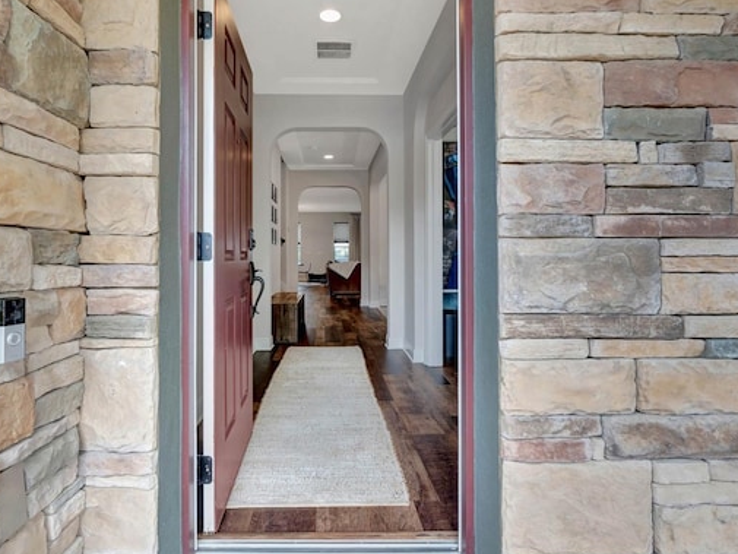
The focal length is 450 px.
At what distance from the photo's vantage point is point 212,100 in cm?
157

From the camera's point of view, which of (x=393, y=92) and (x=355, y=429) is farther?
(x=393, y=92)

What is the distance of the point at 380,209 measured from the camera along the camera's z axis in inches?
333

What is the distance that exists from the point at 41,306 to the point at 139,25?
2.75ft

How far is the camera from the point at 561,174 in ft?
4.38

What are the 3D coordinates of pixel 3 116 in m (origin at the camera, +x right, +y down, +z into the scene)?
(-0.81, -0.36, 0.93)

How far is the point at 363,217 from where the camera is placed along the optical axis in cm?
920

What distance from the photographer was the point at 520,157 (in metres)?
1.32

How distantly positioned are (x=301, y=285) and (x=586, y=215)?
13371mm

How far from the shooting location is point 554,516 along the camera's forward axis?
4.46 feet

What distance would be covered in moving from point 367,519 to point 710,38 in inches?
75.8

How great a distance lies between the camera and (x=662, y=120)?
136 cm

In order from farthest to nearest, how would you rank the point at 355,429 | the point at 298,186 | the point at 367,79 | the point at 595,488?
the point at 298,186 > the point at 367,79 > the point at 355,429 > the point at 595,488

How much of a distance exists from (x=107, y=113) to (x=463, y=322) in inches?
48.8

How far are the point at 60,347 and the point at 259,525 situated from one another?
100 centimetres

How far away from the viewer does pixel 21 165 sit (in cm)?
99

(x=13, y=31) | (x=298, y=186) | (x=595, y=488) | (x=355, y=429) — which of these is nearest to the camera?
(x=13, y=31)

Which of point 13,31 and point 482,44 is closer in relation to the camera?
point 13,31

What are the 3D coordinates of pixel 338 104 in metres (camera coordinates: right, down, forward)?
(-0.32, -1.75, 4.51)

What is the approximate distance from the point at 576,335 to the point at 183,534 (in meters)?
1.33

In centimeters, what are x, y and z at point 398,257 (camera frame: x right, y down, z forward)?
(29, -20, 478)

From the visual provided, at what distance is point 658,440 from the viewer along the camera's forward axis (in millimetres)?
1375

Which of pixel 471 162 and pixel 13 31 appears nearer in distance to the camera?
pixel 13 31
